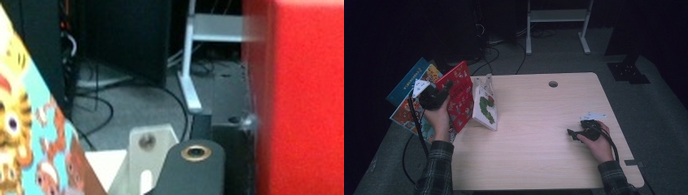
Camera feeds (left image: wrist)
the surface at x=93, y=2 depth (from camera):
72.9 inches.
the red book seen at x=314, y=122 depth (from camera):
2.0 inches.
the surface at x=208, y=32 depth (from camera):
78.2 inches.
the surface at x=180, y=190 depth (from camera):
2.5 inches.
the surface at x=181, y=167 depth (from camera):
2.8 inches.
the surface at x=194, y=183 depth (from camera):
2.6 inches.
